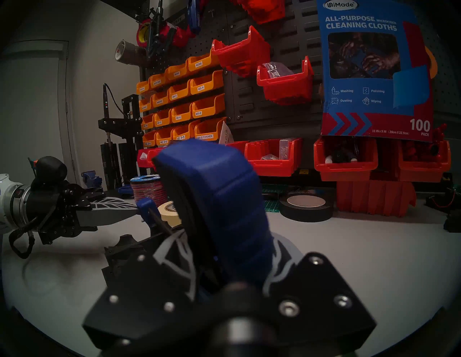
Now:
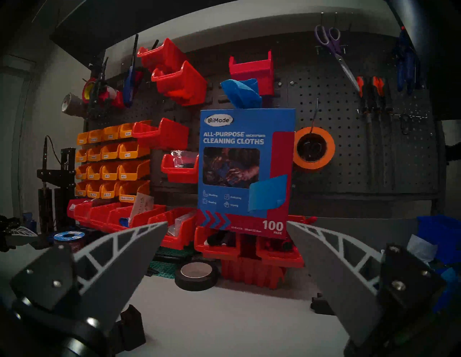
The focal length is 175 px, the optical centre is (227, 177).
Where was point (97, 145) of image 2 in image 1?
[160, 90]
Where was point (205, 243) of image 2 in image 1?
[327, 161]
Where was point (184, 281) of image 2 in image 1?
[300, 211]
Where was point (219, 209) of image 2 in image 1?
[356, 108]
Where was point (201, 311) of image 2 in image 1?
[336, 240]
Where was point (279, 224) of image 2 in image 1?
[427, 123]
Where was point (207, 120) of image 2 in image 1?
[326, 5]
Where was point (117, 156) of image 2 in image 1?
[189, 92]
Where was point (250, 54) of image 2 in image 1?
out of view
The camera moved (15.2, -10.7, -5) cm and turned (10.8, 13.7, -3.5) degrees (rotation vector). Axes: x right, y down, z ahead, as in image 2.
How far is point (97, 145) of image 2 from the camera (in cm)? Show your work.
In image 1: (160, 90)
Lens distortion: too large to triangulate
Estimated depth ≈ 69.6 cm
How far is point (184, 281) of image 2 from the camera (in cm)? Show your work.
In image 1: (300, 211)
Lens distortion: too large to triangulate
Estimated depth ≈ 38.1 cm
